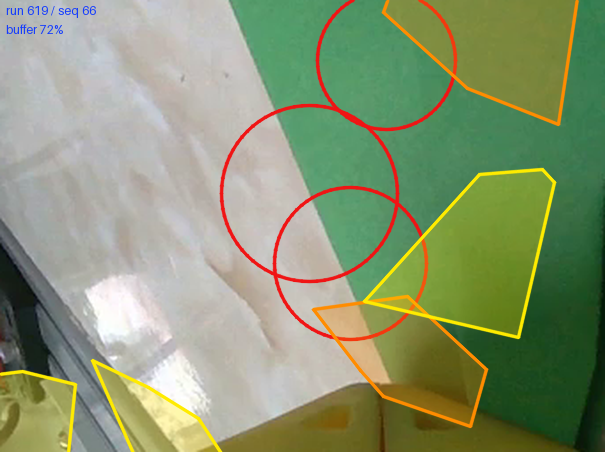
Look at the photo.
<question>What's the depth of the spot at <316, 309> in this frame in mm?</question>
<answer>115 millimeters.</answer>
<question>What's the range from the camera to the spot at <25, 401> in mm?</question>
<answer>400 millimeters.</answer>
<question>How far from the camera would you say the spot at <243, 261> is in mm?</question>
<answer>131 millimeters.</answer>
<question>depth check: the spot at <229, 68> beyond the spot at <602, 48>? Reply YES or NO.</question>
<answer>YES.</answer>
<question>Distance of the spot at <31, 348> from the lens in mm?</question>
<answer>336 millimeters.</answer>
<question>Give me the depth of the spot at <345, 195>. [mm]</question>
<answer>94 millimeters.</answer>
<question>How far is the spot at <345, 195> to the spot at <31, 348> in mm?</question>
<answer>280 millimeters.</answer>
